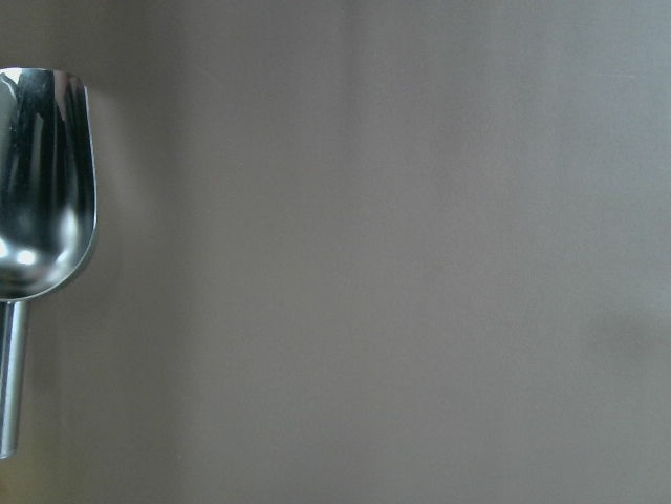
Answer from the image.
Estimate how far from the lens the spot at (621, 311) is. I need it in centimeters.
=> 36.8 cm.
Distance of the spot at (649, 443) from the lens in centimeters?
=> 38.4 cm.
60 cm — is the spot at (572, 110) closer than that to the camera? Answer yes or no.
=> Yes.
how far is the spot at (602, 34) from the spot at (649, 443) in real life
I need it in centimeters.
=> 31.5 cm.
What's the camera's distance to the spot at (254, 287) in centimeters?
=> 34.4 cm.
